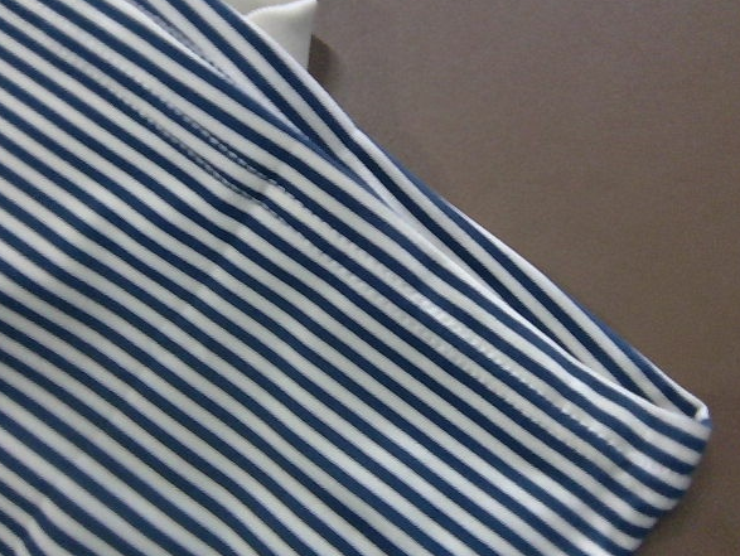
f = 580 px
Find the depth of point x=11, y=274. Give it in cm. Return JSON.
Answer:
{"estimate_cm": 14.2}
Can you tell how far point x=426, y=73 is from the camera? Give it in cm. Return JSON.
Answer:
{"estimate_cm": 15.9}
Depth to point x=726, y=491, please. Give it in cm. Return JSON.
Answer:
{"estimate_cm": 14.6}
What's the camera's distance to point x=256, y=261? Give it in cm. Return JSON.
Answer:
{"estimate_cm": 14.9}
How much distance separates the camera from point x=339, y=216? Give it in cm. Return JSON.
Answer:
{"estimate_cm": 14.8}
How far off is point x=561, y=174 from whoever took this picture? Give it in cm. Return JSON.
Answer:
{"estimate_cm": 15.7}
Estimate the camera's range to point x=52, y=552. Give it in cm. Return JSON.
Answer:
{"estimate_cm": 13.9}
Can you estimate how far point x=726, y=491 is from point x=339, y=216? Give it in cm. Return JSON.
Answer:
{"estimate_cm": 11.9}
